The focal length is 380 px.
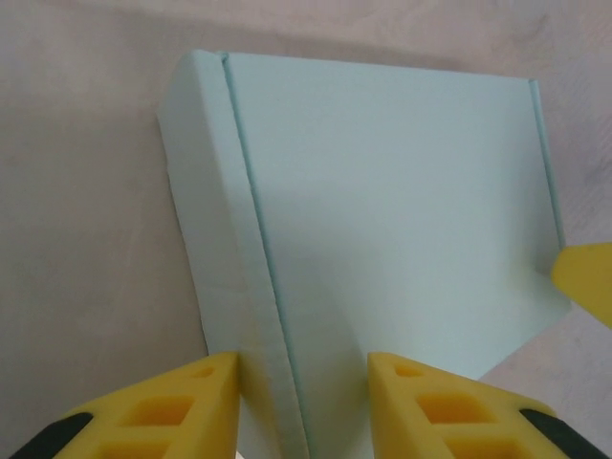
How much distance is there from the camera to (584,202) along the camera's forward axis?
283 millimetres

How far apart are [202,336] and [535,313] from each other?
0.126 meters

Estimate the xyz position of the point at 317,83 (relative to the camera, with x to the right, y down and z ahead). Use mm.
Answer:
(4, -38, 96)

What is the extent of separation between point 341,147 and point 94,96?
0.231ft

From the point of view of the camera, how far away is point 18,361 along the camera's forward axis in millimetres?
89

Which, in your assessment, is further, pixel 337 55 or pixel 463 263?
pixel 337 55

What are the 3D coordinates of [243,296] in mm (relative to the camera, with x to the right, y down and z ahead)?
(-12, 14, 81)

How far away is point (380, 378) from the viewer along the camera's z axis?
77 millimetres

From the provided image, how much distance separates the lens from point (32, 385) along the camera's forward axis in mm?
90

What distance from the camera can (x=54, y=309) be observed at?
9.4 centimetres

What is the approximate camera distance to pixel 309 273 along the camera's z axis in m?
0.088

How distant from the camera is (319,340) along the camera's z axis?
8.7cm

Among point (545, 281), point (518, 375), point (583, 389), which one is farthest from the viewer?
point (583, 389)

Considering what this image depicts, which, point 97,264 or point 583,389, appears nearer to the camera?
point 97,264

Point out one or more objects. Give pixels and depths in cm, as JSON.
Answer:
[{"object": "box", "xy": [402, 191], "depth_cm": 10.9}]

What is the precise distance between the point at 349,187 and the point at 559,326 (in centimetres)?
22.5

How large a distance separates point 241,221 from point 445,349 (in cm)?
7.5

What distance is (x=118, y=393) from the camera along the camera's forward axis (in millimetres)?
70
